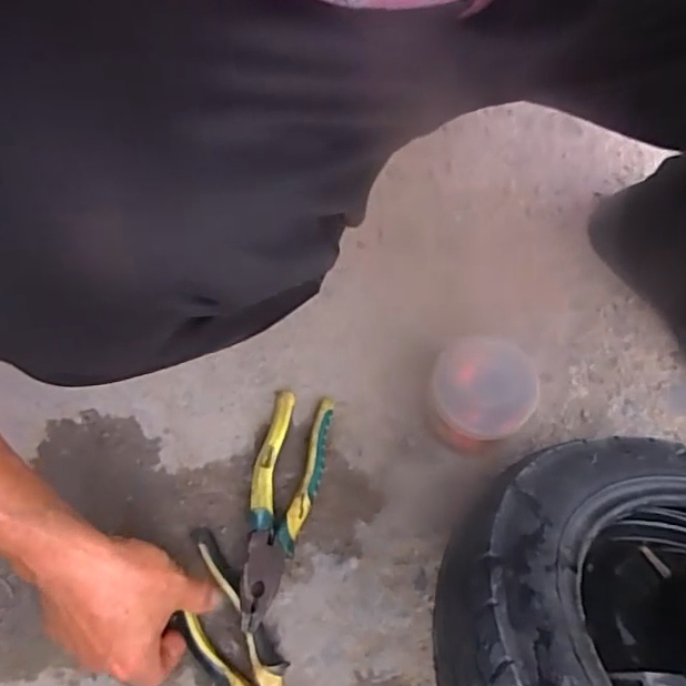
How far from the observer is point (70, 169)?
9.81 inches

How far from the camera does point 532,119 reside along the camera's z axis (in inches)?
28.00

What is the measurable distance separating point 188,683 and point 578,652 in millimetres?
298

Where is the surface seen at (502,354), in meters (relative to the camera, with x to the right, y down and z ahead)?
(0.136, 0.012, 0.549)

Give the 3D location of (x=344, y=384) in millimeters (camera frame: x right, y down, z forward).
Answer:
(1, 38, 559)

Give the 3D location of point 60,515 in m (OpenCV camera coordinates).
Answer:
(-0.164, 0.101, 0.354)

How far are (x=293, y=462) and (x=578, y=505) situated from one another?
236 millimetres

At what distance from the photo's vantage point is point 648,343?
0.599 metres

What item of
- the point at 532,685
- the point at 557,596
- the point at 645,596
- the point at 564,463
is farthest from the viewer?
the point at 564,463

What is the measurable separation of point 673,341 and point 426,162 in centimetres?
29.8

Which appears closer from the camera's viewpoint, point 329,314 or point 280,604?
point 280,604

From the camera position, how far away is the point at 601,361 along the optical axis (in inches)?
23.39

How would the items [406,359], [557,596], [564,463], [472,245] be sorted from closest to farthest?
[557,596]
[564,463]
[406,359]
[472,245]

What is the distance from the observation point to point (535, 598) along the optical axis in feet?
1.068

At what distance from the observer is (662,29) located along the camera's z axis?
0.343 metres

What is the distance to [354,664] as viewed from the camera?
0.467 m

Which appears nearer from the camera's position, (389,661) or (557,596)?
(557,596)

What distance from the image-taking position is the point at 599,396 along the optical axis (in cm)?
57.8

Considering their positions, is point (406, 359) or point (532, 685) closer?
point (532, 685)

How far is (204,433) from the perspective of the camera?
0.543 m

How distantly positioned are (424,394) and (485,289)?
5.26 inches

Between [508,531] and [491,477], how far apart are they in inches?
6.90

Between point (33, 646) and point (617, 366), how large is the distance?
55.0cm
